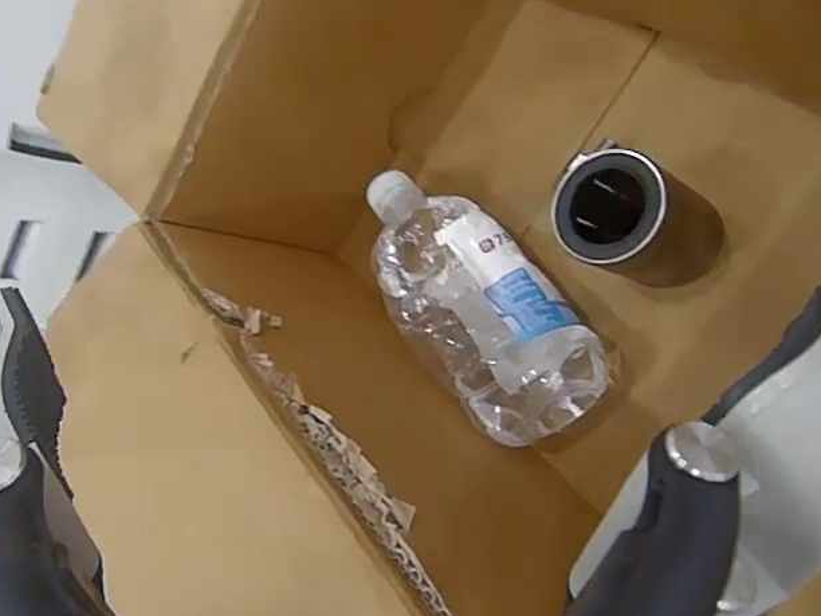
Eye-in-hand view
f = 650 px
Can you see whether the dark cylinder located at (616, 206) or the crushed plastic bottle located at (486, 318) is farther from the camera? The crushed plastic bottle.
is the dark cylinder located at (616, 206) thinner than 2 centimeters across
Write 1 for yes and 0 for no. 0
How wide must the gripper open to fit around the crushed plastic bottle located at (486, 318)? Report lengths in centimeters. 7.8 centimeters.
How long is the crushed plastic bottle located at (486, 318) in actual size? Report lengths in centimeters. 17.7 centimeters.
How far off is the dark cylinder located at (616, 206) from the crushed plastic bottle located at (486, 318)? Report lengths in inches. 3.6 inches.
